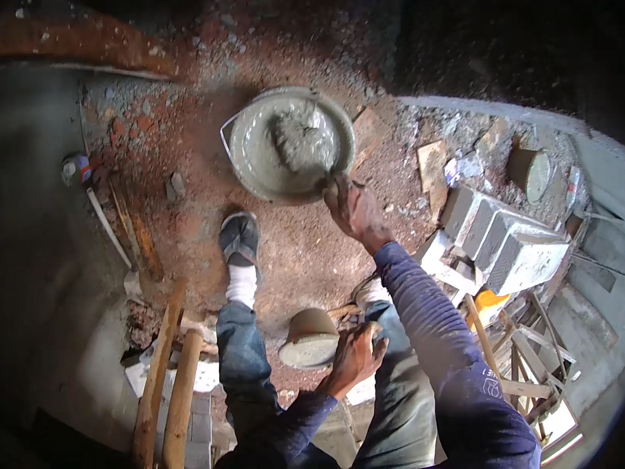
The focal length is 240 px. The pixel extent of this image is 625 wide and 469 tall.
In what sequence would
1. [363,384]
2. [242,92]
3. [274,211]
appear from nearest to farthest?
[242,92] → [274,211] → [363,384]

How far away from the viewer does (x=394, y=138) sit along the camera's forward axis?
2.075 feet

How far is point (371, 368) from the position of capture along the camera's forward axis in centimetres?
37.9

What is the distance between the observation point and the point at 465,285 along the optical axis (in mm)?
957

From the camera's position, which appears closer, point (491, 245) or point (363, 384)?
point (491, 245)

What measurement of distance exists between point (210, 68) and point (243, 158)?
27.3cm

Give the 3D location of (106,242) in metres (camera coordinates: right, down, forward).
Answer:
(-0.841, 0.037, 0.713)

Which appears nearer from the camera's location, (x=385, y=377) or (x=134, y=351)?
(x=385, y=377)

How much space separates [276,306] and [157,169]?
2.015ft

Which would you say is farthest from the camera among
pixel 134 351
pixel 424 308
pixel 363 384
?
pixel 363 384

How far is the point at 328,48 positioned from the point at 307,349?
0.930 m

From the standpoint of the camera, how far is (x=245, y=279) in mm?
642

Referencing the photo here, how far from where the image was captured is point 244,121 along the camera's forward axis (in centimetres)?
40.3

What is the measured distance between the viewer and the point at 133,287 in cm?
83.5

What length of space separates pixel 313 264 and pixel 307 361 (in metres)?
0.396

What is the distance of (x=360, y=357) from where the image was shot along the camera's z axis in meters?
0.384

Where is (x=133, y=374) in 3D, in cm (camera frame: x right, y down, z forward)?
(-81.7, 66.3, 73.6)

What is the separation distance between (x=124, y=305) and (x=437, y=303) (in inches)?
49.52

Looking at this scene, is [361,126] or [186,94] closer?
[186,94]

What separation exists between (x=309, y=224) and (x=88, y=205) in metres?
0.791

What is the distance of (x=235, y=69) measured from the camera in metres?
0.456

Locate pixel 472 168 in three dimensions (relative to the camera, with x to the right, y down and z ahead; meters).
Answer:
(0.583, -0.232, 0.699)

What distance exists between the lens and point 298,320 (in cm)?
84.0
